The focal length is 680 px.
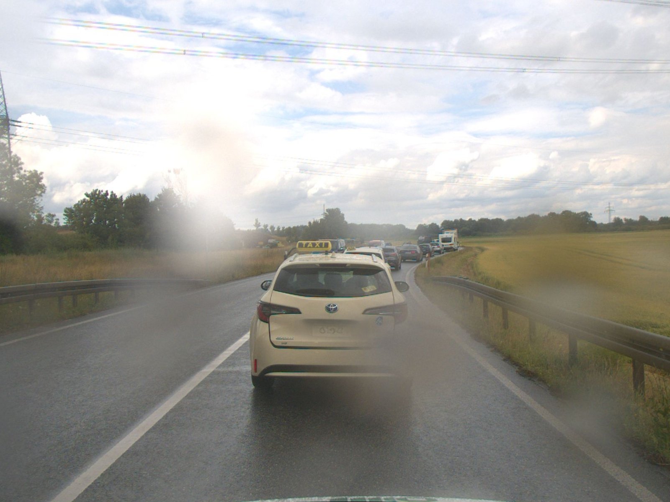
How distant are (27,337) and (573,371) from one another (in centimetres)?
874

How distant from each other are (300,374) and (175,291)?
16707mm

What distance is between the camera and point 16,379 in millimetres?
7985

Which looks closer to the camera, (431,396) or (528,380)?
(431,396)

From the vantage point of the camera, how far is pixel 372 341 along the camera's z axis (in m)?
6.36

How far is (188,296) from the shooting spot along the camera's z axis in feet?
69.9

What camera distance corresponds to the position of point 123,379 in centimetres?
796

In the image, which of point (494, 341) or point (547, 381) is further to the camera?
point (494, 341)

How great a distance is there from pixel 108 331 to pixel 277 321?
281 inches

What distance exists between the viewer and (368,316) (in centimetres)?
633

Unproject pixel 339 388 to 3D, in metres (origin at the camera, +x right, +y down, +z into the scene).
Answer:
(0.04, 1.34, 6.89)

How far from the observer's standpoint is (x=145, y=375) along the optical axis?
26.9 feet

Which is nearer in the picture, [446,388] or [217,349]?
[446,388]

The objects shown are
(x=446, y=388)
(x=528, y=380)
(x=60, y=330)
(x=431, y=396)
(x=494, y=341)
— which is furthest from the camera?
(x=60, y=330)

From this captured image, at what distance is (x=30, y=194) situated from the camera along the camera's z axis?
74.3 m

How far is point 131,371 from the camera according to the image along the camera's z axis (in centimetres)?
847

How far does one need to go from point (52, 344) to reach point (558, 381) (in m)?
7.61

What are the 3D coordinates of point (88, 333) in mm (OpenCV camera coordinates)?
(-4428, 1418, 12267)

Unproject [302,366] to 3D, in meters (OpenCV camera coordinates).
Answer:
(-0.31, 1.03, 6.32)

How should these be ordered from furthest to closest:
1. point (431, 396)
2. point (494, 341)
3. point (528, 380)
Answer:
point (494, 341)
point (528, 380)
point (431, 396)

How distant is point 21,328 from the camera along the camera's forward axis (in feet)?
41.6

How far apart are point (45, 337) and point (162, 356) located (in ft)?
10.6

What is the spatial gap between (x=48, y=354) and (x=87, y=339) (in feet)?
4.72
